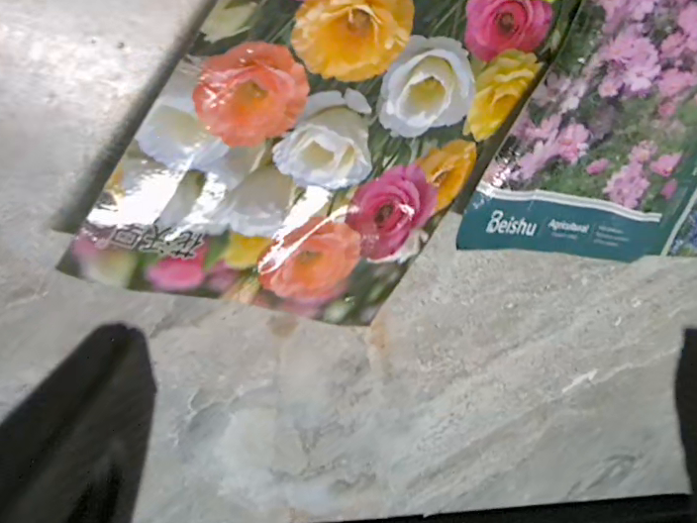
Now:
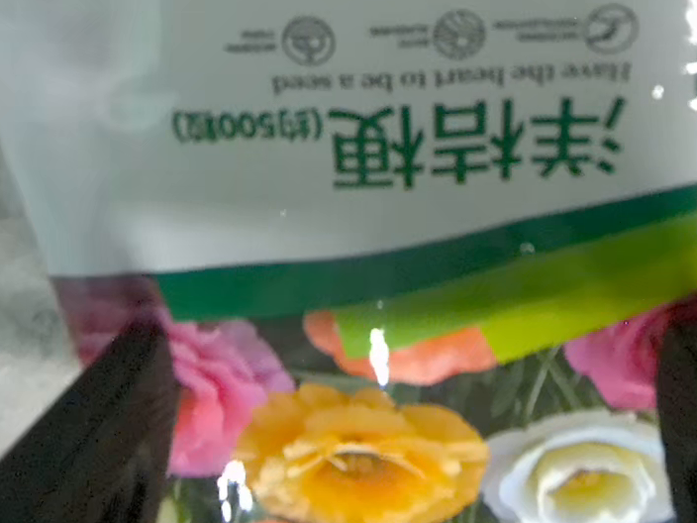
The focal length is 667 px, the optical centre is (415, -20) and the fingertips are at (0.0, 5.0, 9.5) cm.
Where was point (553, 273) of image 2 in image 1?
out of view
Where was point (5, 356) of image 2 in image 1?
out of view
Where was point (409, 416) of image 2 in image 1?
out of view
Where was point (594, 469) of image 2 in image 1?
[436, 79]
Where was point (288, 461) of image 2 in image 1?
[328, 7]
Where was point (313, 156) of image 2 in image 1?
out of view
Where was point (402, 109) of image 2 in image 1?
out of view
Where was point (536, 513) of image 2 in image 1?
[397, 98]
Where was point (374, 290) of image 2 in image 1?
out of view
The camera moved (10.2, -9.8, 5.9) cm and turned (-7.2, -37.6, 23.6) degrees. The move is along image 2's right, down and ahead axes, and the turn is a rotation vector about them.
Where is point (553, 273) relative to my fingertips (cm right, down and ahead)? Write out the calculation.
In image 1: out of view, so can't triangulate
Depth by eye ≈ 8.6 cm
Right of the camera ≈ 1.8 cm
Down from the camera ≈ 3.5 cm
From the fingertips = (right, down, depth) - fingertips = (1.8, 3.5, 8.6) - (0.0, 5.0, 9.5) = (1.8, -1.5, -0.9) cm
Would closing now pinch that exact spot? maybe
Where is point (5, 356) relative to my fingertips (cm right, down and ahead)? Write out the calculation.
In image 1: out of view, so can't triangulate
Depth by eye ≈ 9.4 cm
Right of the camera ≈ -5.8 cm
Down from the camera ≈ 5.0 cm
From the fingertips = (right, down, depth) - fingertips = (-5.8, 5.0, 9.4) - (0.0, 5.0, 9.5) = (-5.8, 0.0, -0.1) cm
Would closing now pinch that exact spot? no
